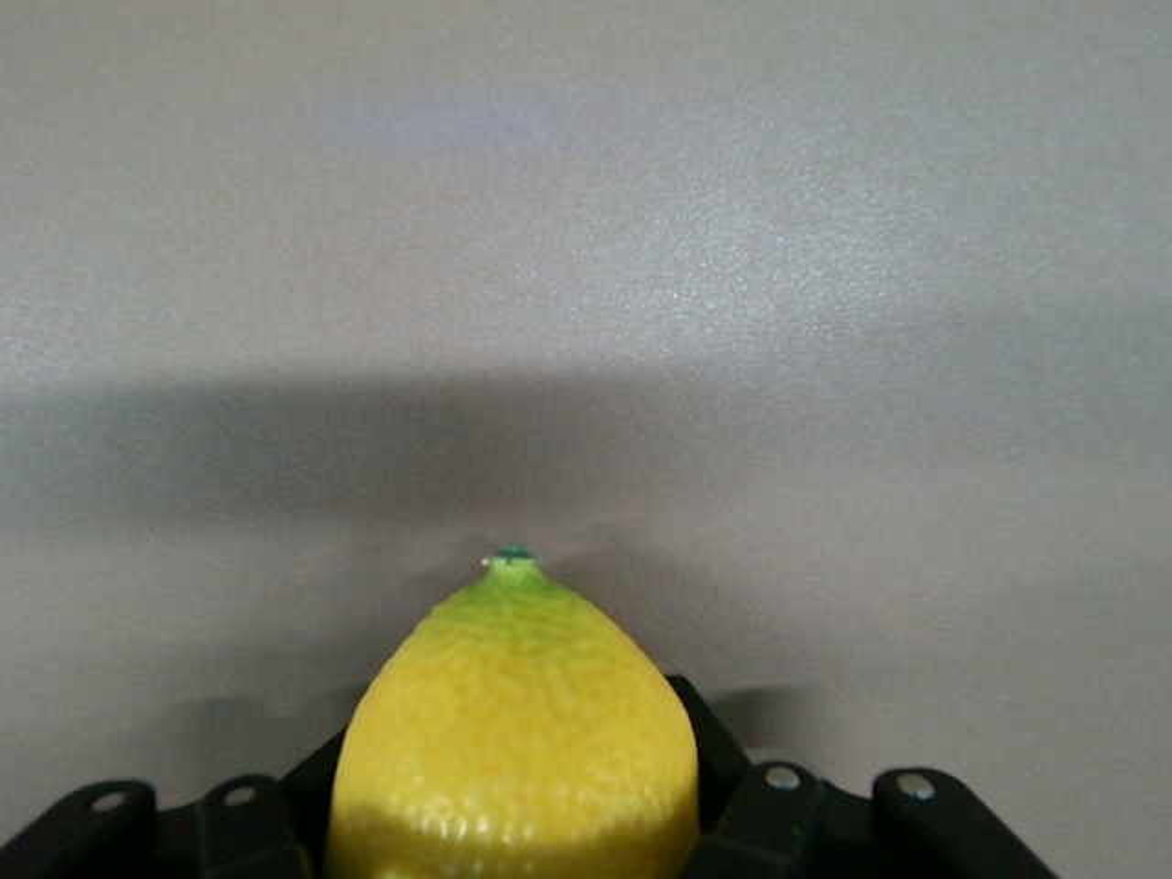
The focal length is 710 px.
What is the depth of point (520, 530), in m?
0.14
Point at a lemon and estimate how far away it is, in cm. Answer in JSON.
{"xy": [519, 742], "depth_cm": 10.0}
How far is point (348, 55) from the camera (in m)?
0.13
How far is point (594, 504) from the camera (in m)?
0.14
